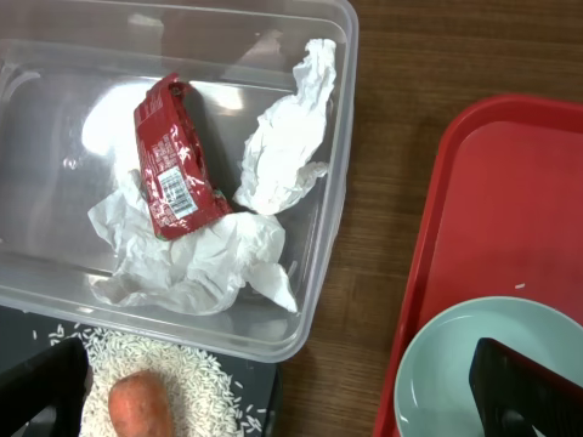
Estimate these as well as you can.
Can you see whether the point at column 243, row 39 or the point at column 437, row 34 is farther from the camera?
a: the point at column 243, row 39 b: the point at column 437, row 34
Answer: b
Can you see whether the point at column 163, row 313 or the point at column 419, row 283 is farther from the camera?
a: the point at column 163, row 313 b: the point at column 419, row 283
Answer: b
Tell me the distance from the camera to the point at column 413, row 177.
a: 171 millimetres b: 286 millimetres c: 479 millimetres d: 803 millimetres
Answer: b
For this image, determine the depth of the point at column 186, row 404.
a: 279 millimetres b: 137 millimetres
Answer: a
